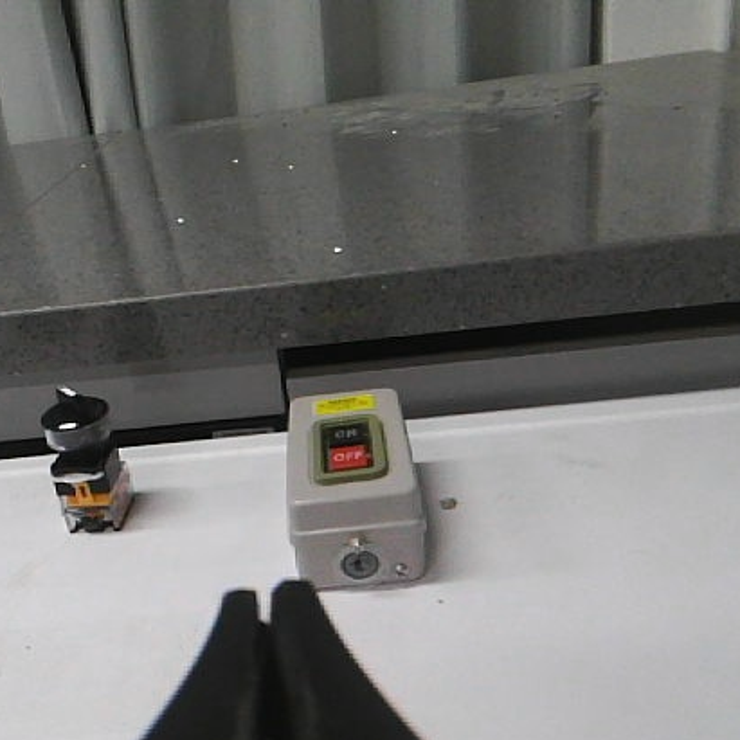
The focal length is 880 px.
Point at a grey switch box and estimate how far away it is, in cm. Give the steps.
Location: (351, 481)
Endpoints: (288, 496), (417, 483)
Size in pixels = √((417 - 288)² + (496 - 483)²) = 130 px
Real size ≈ 5.5 cm
Distance from the camera = focal length × real size / size in pixels = 880 × 5.5 / 130 = 37.2 cm
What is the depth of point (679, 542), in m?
0.391
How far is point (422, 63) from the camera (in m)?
1.067
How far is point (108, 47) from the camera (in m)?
1.026
